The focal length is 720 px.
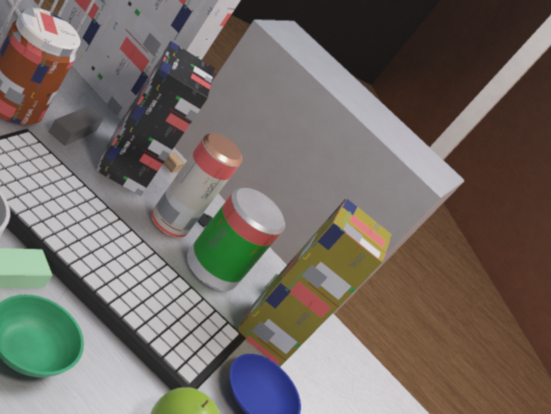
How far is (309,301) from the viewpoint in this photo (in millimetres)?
788

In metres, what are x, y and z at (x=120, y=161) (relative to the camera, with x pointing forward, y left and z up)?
(0.885, 0.191, 0.055)

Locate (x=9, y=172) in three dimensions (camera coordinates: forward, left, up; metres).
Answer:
(0.773, 0.286, 0.037)

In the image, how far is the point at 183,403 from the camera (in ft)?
2.06

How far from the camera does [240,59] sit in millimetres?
2040

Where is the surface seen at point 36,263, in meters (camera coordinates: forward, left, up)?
(0.694, 0.231, -0.054)

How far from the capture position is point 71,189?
2.668 ft

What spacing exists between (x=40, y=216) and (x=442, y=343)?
2.15 meters

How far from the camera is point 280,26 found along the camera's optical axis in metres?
2.08

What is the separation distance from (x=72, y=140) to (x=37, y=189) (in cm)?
13.6

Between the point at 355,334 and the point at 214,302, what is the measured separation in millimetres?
1574

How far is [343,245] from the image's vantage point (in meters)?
0.75

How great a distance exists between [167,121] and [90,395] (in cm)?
34.2

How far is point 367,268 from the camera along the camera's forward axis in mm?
753

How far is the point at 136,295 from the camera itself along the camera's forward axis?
0.75 metres

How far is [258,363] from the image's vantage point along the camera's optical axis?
2.612ft
